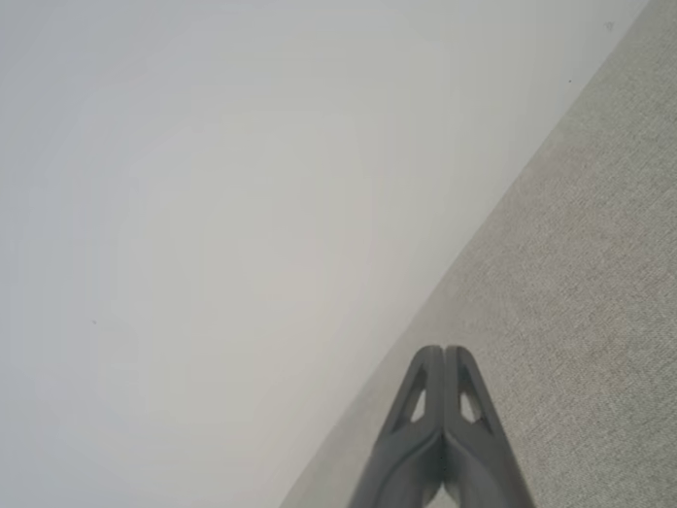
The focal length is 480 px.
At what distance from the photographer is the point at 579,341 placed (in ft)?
0.686

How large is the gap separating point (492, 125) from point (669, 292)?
38.4 centimetres

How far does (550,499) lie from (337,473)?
0.333 metres

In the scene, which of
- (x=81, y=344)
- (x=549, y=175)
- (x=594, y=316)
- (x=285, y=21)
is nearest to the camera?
(x=594, y=316)

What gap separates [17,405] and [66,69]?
446mm

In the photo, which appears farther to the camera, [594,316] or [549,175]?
[549,175]

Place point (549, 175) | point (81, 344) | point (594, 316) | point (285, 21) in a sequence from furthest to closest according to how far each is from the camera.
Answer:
point (81, 344)
point (285, 21)
point (549, 175)
point (594, 316)

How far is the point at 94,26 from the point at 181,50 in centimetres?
7.2

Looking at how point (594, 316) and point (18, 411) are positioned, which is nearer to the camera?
point (594, 316)

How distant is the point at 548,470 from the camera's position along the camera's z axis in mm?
194

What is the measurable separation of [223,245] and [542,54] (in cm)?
41.0

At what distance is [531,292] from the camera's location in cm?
26.9

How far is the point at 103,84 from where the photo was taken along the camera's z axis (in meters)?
0.510

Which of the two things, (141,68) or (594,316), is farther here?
(141,68)

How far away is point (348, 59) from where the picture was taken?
49.3cm

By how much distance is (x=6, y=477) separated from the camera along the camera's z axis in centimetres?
75.8

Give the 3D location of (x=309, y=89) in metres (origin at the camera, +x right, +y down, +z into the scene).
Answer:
(-0.027, -0.165, 0.507)

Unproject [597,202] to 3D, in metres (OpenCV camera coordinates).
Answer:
(0.142, -0.029, 0.246)

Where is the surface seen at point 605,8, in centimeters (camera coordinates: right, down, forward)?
(27.4, -25.8, 46.1)

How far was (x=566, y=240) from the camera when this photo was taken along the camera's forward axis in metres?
0.257

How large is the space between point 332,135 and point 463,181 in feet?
0.507

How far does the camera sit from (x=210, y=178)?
0.553 m

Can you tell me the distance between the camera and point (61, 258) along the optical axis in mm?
603
